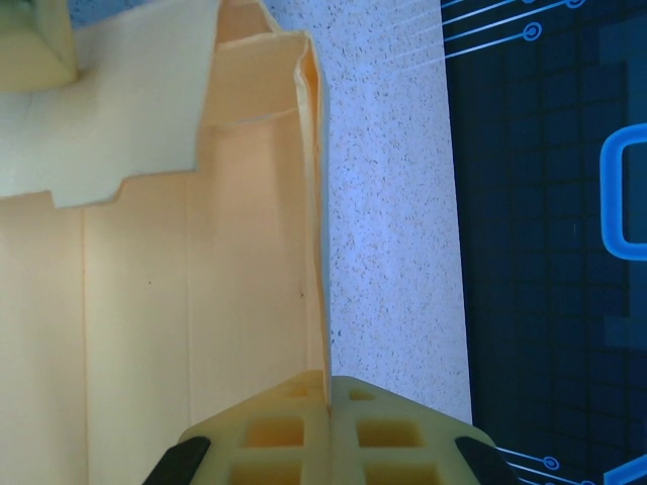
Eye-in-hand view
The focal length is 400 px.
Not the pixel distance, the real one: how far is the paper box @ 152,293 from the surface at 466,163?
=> 42.8 centimeters
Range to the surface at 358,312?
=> 30.0 centimeters
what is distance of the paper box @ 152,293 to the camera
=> 13.1 centimeters
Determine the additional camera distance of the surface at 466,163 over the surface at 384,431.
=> 40.3 centimeters
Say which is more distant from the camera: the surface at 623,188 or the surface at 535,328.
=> the surface at 535,328
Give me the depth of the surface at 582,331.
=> 43.8 centimeters
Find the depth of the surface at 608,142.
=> 39.1 centimeters
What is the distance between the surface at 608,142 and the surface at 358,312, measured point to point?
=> 31.3 centimeters
